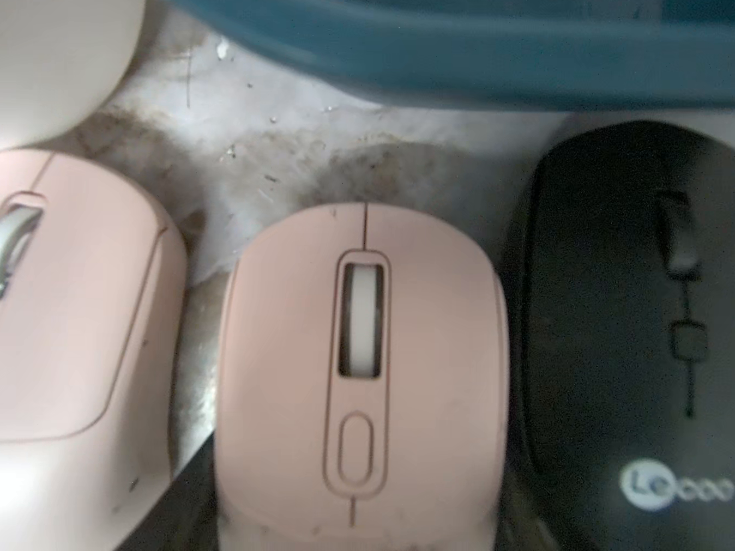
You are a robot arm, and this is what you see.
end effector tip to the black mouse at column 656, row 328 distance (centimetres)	7.0
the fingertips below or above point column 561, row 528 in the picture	above
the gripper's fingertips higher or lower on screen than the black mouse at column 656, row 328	lower
